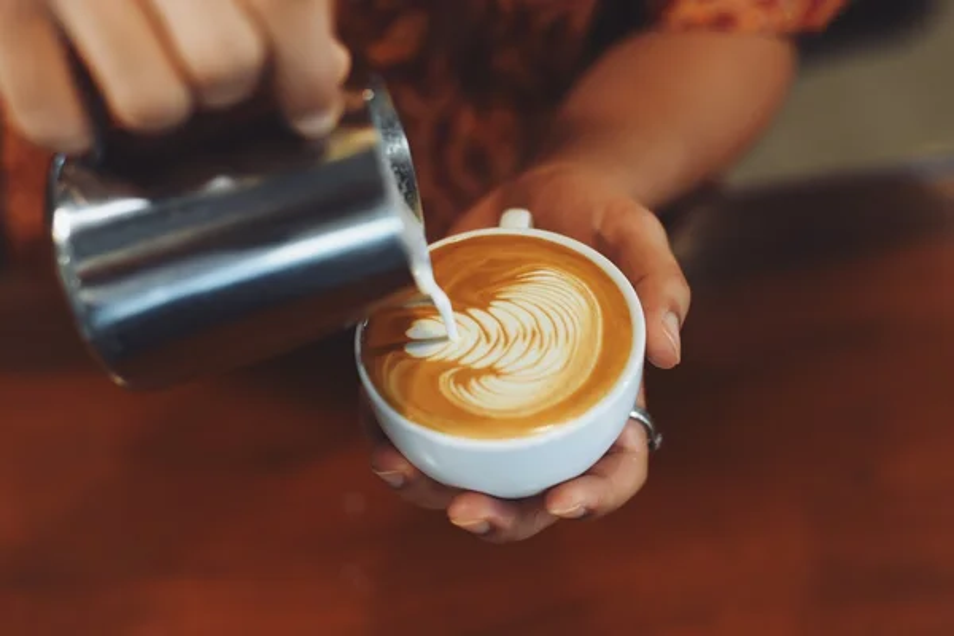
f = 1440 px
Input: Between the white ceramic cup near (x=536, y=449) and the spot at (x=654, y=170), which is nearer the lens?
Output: the white ceramic cup near (x=536, y=449)
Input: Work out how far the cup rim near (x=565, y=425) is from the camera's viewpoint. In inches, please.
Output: approximately 19.1 inches
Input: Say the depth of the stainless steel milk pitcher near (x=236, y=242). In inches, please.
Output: approximately 16.9 inches
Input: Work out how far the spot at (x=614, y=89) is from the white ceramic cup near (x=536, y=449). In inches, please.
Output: approximately 10.7 inches
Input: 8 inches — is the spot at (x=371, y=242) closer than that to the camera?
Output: no
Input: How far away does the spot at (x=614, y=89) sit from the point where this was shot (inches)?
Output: approximately 27.7 inches
